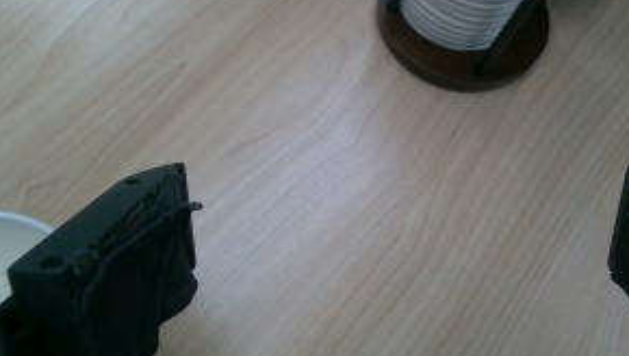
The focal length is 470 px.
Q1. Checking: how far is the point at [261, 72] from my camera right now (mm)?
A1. Its depth is about 275 mm.

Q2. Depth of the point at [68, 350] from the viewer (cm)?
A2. Maybe 6.9 cm.

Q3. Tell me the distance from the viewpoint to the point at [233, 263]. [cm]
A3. Looks like 23.7 cm.

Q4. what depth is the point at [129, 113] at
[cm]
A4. About 26.4 cm.

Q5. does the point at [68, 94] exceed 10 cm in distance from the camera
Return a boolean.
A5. True

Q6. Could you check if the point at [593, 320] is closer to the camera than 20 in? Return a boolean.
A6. True

